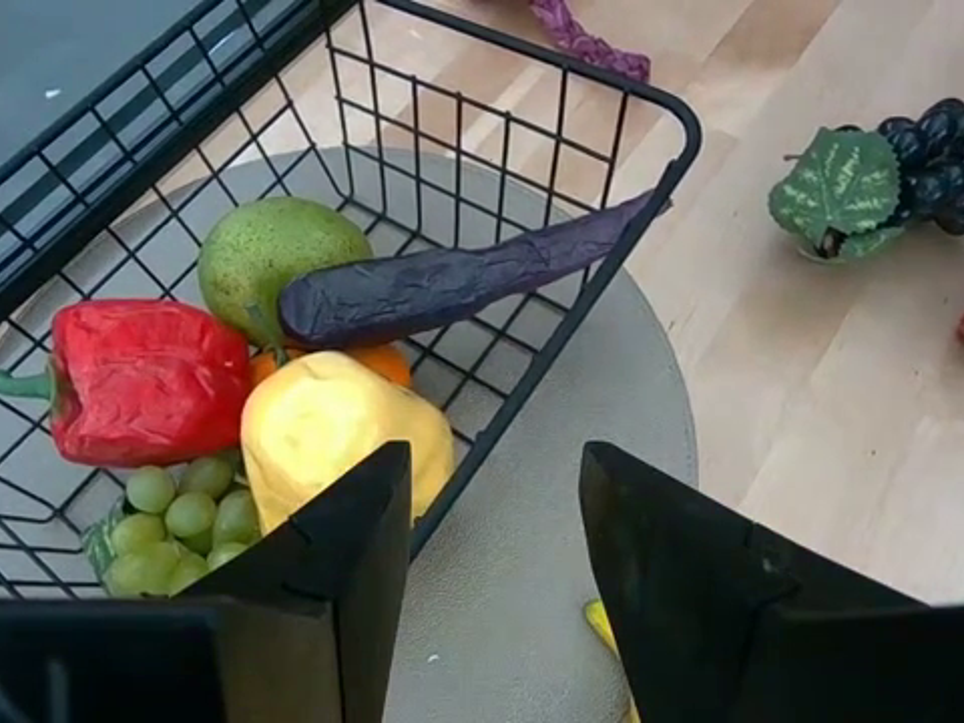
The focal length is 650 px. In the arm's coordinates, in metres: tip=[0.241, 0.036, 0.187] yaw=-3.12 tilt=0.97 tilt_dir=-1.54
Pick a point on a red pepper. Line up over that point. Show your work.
Red pepper: at (145, 378)
Where the gripper would land: (469, 683)
Offset right in the image ≈ -0.124 m
Offset up in the image ≈ 0.096 m
Image right, in the arm's axes = (cos(yaw), sin(yaw)) = (cos(-3.12), sin(-3.12)) = (-1.000, -0.022)
Image up, in the arm's axes = (-sin(yaw), cos(yaw)) = (0.022, -1.000)
Move = offset right × image right + offset up × image up = -0.124 × (-1.000, -0.022) + 0.096 × (0.022, -1.000) = (0.126, -0.093) m
Target = tip + move = (0.241, 0.036) + (0.126, -0.093) = (0.367, -0.057) m
Length of the move = √(0.126² + (-0.093)²) = 0.157 m
Lined up to begin with (within 0.02 m)? 0.157 ≥ 0.02, so no
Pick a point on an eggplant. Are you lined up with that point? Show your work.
Eggplant: at (466, 280)
Where the gripper would land: (469, 683)
Offset right in the image ≈ 0.003 m
Offset up in the image ≈ 0.142 m
Image right, in the arm's axes = (cos(yaw), sin(yaw)) = (cos(-3.12), sin(-3.12)) = (-1.000, -0.022)
Image up, in the arm's axes = (-sin(yaw), cos(yaw)) = (0.022, -1.000)
Move = offset right × image right + offset up × image up = 0.003 × (-1.000, -0.022) + 0.142 × (0.022, -1.000) = (0.000, -0.142) m
Target = tip + move = (0.241, 0.036) + (0.000, -0.142) = (0.241, -0.106) m
Length of the move = √(0.000² + (-0.142)²) = 0.142 m
Lined up (within 0.02 m)? 0.142 ≥ 0.02, so no
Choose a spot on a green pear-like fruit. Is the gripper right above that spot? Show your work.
Green pear-like fruit: at (276, 254)
Where the gripper would land: (469, 683)
Offset right in the image ≈ -0.082 m
Offset up in the image ≈ 0.161 m
Image right, in the arm's axes = (cos(yaw), sin(yaw)) = (cos(-3.12), sin(-3.12)) = (-1.000, -0.022)
Image up, in the arm's axes = (-sin(yaw), cos(yaw)) = (0.022, -1.000)
Move = offset right × image right + offset up × image up = -0.082 × (-1.000, -0.022) + 0.161 × (0.022, -1.000) = (0.086, -0.159) m
Target = tip + move = (0.241, 0.036) + (0.086, -0.159) = (0.327, -0.123) m
Length of the move = √(0.086² + (-0.159)²) = 0.181 m
Lined up (within 0.02 m)? 0.181 ≥ 0.02, so no
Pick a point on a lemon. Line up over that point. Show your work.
Lemon: at (336, 426)
Where the gripper would land: (469, 683)
Offset right in the image ≈ -0.042 m
Offset up in the image ≈ 0.055 m
Image right, in the arm's axes = (cos(yaw), sin(yaw)) = (cos(-3.12), sin(-3.12)) = (-1.000, -0.022)
Image up, in the arm's axes = (-sin(yaw), cos(yaw)) = (0.022, -1.000)
Move = offset right × image right + offset up × image up = -0.042 × (-1.000, -0.022) + 0.055 × (0.022, -1.000) = (0.043, -0.054) m
Target = tip + move = (0.241, 0.036) + (0.043, -0.054) = (0.284, -0.018) m
Length of the move = √(0.043² + (-0.054)²) = 0.069 m
Lined up to begin with (within 0.02 m)? 0.069 ≥ 0.02, so no
